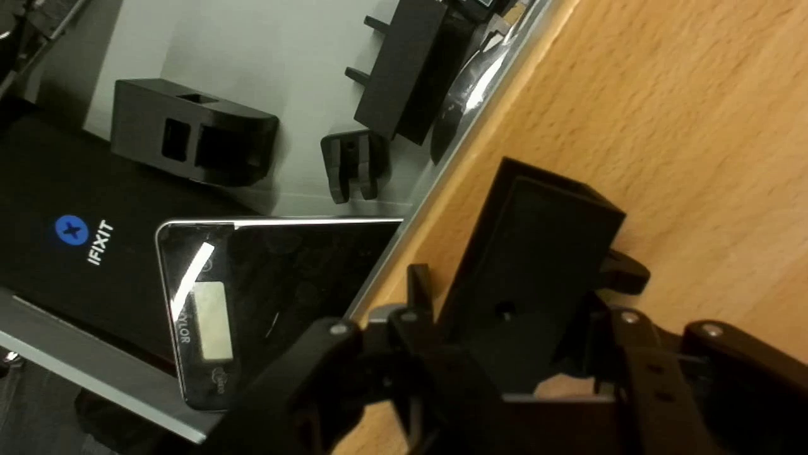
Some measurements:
- lens-to-black holder at [196, 133] distance: 272 mm
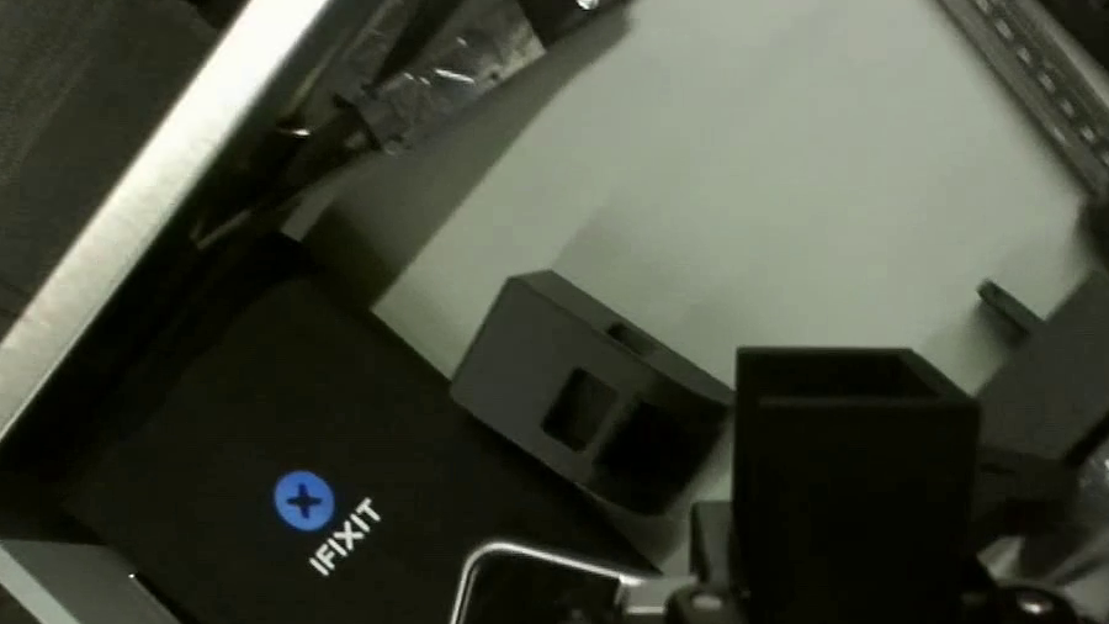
- lens-to-similar black block at [590, 395] distance: 283 mm
